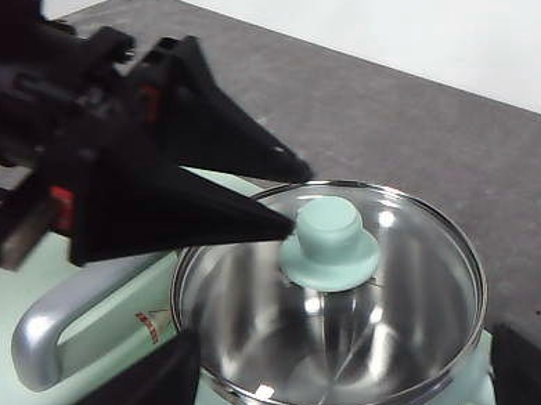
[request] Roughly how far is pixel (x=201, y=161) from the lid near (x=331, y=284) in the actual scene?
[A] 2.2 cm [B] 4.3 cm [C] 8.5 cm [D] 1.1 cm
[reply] C
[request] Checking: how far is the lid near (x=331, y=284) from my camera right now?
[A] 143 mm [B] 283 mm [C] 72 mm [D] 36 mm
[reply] B
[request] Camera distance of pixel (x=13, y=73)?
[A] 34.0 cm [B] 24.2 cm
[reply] B
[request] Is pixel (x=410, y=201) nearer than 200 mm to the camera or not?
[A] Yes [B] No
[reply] B
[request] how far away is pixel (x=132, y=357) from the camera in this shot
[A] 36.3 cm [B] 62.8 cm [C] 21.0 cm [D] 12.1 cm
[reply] A
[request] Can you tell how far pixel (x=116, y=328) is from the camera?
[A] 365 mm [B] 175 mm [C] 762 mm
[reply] A
